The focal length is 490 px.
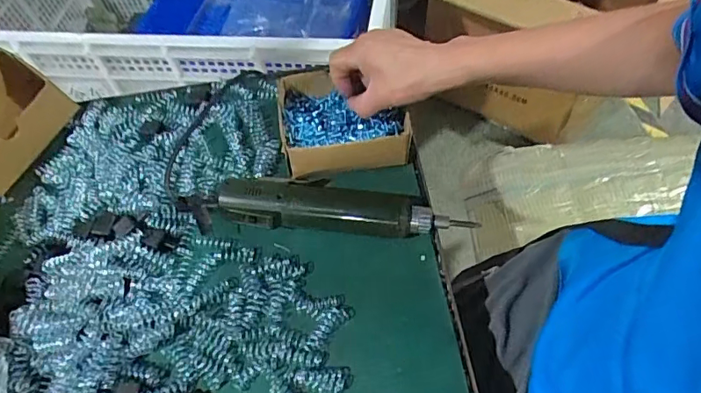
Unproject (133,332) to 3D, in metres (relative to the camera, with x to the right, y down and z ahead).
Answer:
(-0.184, 0.115, 0.420)

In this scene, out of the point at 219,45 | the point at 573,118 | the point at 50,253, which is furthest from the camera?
the point at 573,118

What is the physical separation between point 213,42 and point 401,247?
1.751ft

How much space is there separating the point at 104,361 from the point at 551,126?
1074mm

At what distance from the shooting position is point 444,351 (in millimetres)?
424

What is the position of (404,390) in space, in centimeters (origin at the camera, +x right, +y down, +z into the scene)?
(4.5, 16.2, 41.2)

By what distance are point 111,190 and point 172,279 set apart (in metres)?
0.121

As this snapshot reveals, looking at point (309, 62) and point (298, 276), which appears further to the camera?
point (309, 62)

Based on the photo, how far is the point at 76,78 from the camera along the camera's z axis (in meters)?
0.920

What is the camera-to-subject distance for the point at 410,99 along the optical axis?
458 mm

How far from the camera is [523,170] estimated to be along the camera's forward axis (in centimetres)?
66.8

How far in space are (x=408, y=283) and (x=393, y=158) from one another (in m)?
0.126

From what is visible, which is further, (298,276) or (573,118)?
(573,118)

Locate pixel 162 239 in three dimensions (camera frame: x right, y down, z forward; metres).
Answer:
(-0.181, 0.042, 0.477)

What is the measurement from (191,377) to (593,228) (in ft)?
1.258

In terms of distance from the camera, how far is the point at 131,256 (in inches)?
18.15

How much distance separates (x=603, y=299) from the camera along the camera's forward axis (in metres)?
0.405

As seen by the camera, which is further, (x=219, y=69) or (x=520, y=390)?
(x=219, y=69)

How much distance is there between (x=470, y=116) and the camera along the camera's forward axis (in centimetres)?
136.9

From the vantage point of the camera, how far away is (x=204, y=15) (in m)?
1.391

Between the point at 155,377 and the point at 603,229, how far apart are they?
417 millimetres

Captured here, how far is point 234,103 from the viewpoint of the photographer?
1.834 feet

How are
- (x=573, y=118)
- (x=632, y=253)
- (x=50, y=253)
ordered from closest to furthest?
(x=632, y=253) < (x=50, y=253) < (x=573, y=118)
